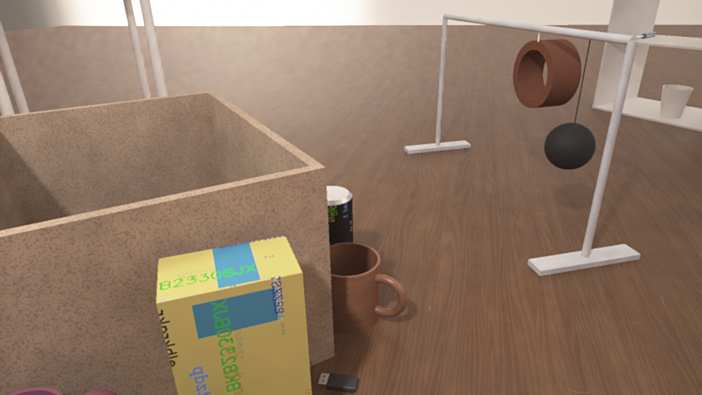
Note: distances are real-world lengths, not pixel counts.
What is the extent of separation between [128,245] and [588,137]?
0.575 meters

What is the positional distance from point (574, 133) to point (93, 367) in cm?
61.4

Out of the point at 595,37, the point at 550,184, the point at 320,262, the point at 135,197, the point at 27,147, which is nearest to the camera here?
the point at 320,262

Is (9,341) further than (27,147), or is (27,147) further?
(27,147)

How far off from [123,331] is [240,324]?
0.364 feet

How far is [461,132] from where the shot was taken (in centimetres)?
125.1

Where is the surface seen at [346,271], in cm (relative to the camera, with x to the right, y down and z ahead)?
(-0.5, 9.4, 58.5)

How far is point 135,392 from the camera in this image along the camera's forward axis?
398mm

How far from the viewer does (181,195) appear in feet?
1.188

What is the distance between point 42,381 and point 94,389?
3.9cm

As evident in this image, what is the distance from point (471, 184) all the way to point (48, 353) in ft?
2.480

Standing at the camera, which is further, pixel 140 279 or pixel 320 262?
pixel 320 262

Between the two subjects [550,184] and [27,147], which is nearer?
[27,147]

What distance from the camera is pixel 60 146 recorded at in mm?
645

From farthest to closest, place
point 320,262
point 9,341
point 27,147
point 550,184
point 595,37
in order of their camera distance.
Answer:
point 550,184 > point 27,147 > point 595,37 > point 320,262 > point 9,341

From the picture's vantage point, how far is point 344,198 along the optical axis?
1.827 feet

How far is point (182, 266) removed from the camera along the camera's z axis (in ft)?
1.131

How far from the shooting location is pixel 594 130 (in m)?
1.240

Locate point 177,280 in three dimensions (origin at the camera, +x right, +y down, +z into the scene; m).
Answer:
(-0.124, 0.059, 0.329)

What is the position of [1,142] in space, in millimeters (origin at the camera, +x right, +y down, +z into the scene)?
(-461, -73, 610)

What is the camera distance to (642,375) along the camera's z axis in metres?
0.470

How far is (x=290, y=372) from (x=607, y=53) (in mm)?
1432

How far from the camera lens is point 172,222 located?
1.183ft
